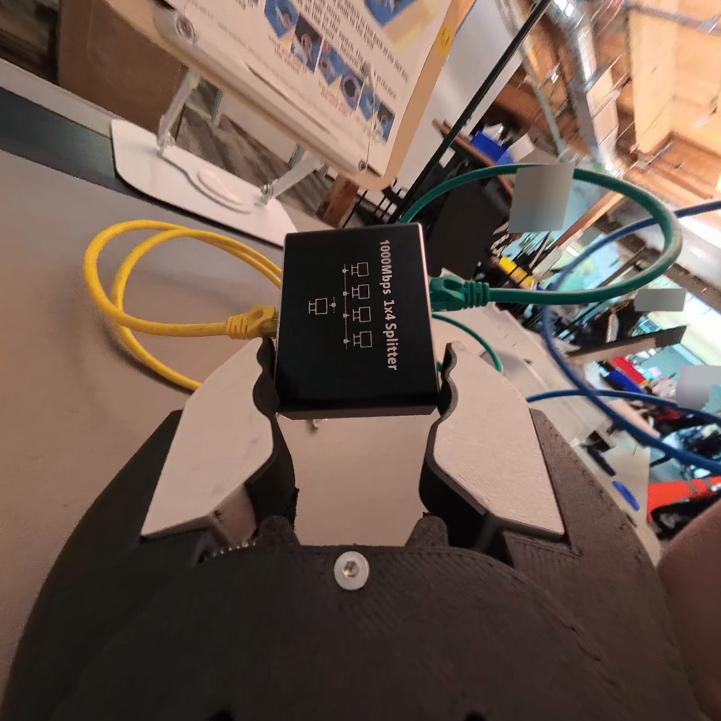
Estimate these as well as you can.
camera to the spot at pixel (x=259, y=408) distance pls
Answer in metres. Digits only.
0.089

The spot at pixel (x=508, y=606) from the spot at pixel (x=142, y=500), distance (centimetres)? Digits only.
7.2

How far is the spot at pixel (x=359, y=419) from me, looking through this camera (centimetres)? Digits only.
27.6

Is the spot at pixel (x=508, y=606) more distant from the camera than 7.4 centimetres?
No.

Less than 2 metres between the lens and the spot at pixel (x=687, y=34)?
No.

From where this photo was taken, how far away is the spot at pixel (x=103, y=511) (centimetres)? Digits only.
6.3

